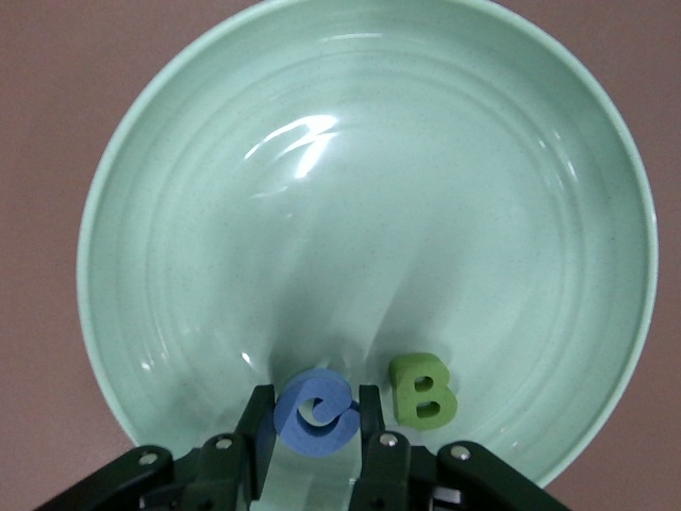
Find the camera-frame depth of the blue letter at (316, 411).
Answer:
15.0cm
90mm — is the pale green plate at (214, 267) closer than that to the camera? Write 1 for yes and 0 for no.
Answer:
0
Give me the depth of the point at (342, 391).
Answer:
15.0cm
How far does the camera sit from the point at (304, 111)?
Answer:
14.7cm
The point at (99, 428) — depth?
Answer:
16.6cm
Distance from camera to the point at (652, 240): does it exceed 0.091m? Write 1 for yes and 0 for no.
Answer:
1
